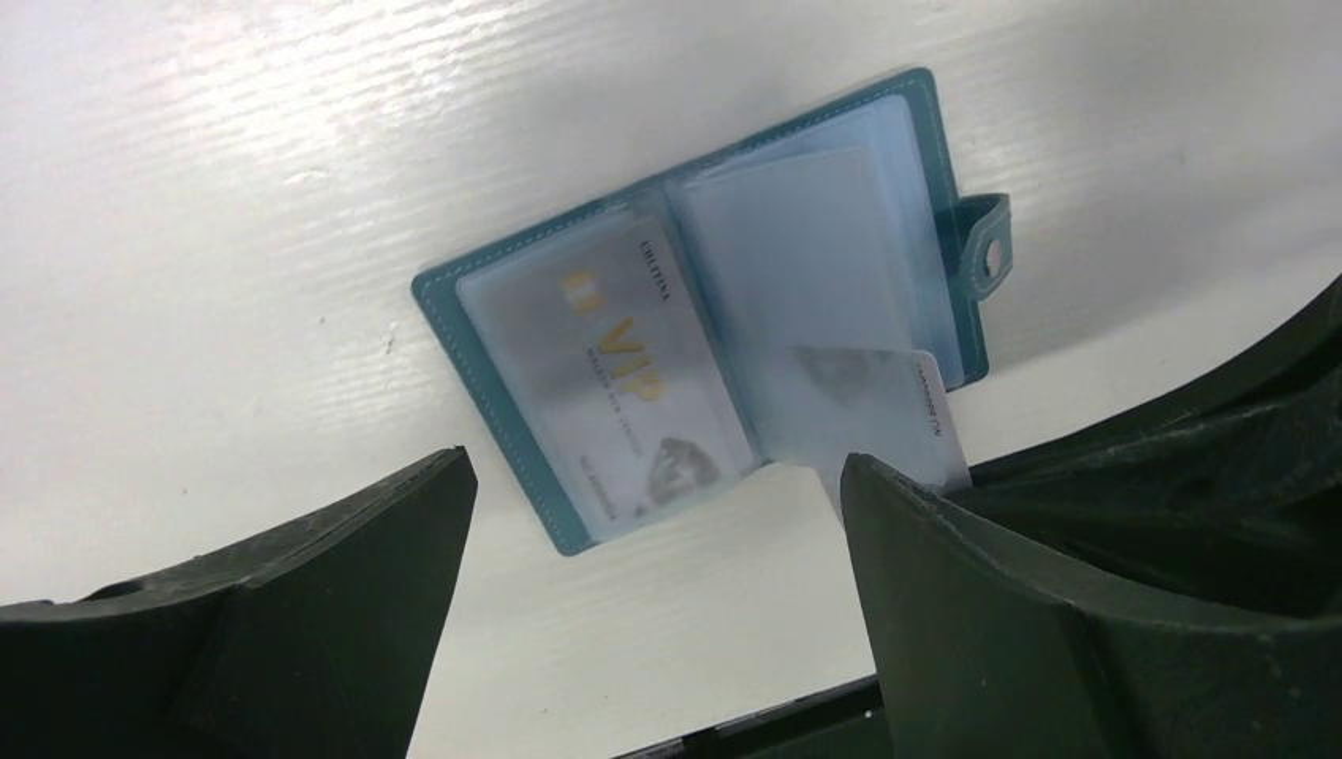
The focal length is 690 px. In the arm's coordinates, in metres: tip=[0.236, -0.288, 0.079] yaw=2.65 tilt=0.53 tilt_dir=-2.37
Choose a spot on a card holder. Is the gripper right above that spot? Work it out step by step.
Card holder: pixel (719, 328)
Going straight down, the gripper lands at: (632, 368)
Gap right in the picture ≈ 0.027 m
Gap up in the picture ≈ 0.010 m
Picture right, in the arm's axes = (cos(yaw), sin(yaw)) = (cos(2.65), sin(2.65)) = (-0.882, 0.472)
Picture up, in the arm's axes = (-sin(yaw), cos(yaw)) = (-0.472, -0.882)
Move = gap right * picture right + gap up * picture up = 0.027 * (-0.882, 0.472) + 0.010 * (-0.472, -0.882) = (-0.029, 0.004) m
Goal = tip + move = (0.236, -0.288) + (-0.029, 0.004) = (0.207, -0.284) m
Length of the move = sqrt((-0.029)^2 + 0.004^2) = 0.029 m
Lined up (within 0.02 m)? 0.029 >= 0.02, so no
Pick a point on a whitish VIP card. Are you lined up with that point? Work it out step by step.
Whitish VIP card: pixel (580, 309)
Going straight down, the gripper lands at: (632, 368)
Gap right in the picture ≈ -0.014 m
Gap up in the picture ≈ 0.019 m
Picture right, in the arm's axes = (cos(yaw), sin(yaw)) = (cos(2.65), sin(2.65)) = (-0.882, 0.472)
Picture up, in the arm's axes = (-sin(yaw), cos(yaw)) = (-0.472, -0.882)
Move = gap right * picture right + gap up * picture up = -0.014 * (-0.882, 0.472) + 0.019 * (-0.472, -0.882) = (0.003, -0.023) m
Goal = tip + move = (0.236, -0.288) + (0.003, -0.023) = (0.239, -0.311) m
Length of the move = sqrt(0.003^2 + (-0.023)^2) = 0.023 m
Lined up (within 0.02 m)? 0.023 >= 0.02, so no
